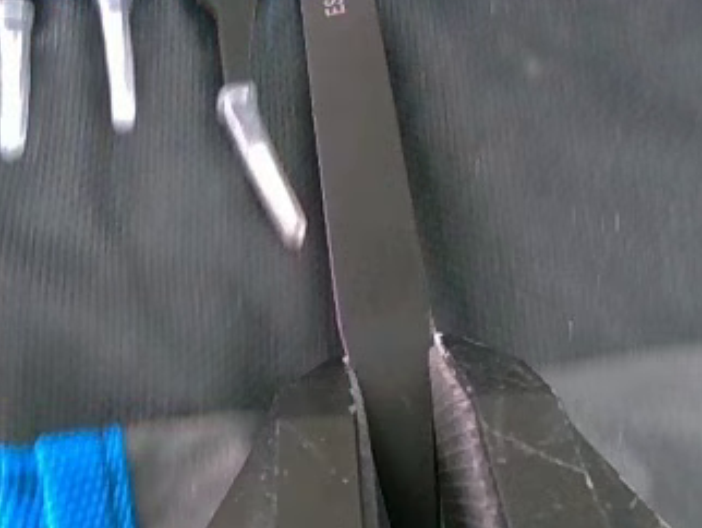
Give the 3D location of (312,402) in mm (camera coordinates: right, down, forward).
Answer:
(-4, 13, 80)

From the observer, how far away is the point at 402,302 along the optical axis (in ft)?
0.322

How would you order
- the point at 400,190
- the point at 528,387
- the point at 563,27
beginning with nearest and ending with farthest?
the point at 528,387 < the point at 400,190 < the point at 563,27

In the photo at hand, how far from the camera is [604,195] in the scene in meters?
0.125

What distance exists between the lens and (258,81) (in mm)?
127

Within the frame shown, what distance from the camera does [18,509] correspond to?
0.316 feet

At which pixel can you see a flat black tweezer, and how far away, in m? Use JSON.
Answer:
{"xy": [354, 184], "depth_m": 0.104}

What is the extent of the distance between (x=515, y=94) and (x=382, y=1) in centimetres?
2.6

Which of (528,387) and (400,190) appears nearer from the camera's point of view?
(528,387)

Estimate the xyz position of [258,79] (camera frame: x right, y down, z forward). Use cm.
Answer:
(-1.4, -2.7, 12.7)

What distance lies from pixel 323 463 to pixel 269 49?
0.253 feet

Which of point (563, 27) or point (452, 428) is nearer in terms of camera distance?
point (452, 428)

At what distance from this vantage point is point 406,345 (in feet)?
0.313

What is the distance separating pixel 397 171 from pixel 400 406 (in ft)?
0.097

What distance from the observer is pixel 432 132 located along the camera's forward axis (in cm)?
12.8

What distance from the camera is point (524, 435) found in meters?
0.071

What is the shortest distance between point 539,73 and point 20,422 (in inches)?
3.56

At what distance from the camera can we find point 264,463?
0.071 metres
